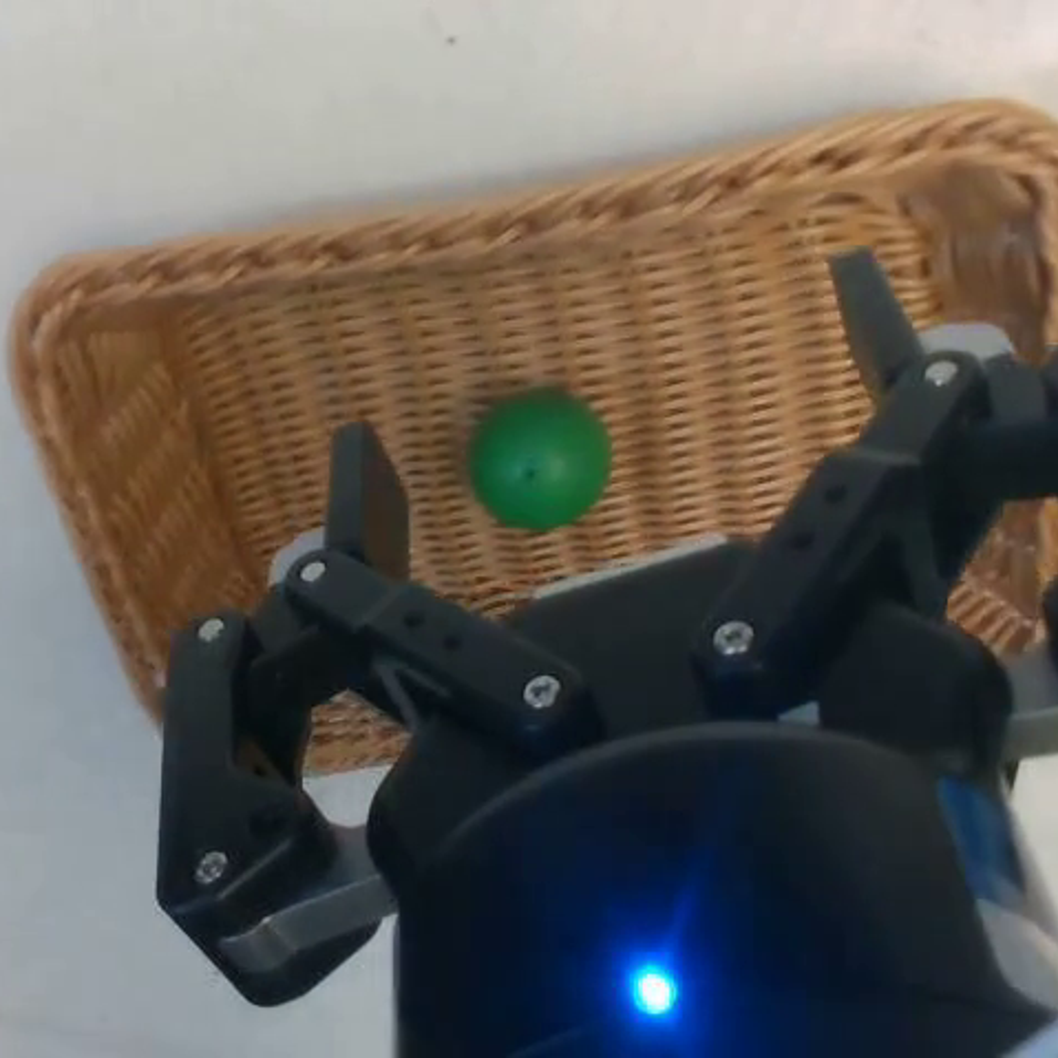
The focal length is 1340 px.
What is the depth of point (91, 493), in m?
0.404
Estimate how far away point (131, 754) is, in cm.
55.6
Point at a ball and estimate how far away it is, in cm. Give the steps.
Position in the image: (542, 460)
Edges: (538, 387), (538, 531)
Size in pixels = 531 - 387 = 144 px
True size: about 4.5 cm
Depth = focal length * true size / size in pixels = 1340 * 4.5 / 144 = 41.9 cm
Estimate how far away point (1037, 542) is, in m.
0.405
